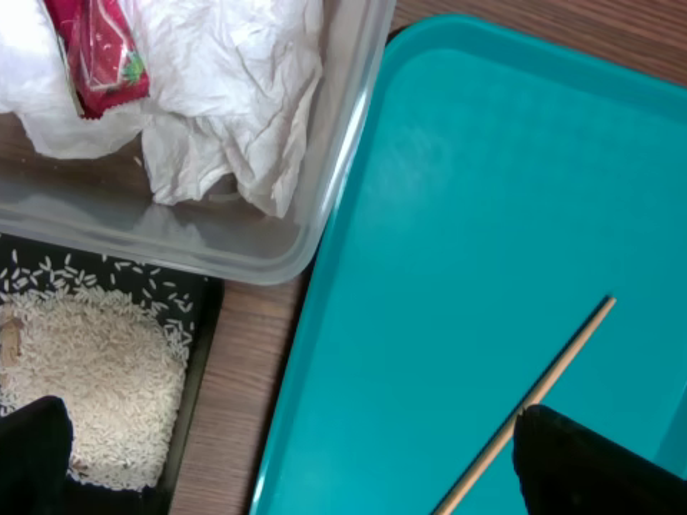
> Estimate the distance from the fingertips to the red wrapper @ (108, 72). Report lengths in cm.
~19.4 cm
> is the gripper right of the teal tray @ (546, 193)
no
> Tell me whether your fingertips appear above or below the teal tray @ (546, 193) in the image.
below
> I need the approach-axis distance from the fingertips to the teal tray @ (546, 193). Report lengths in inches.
~8.2 in
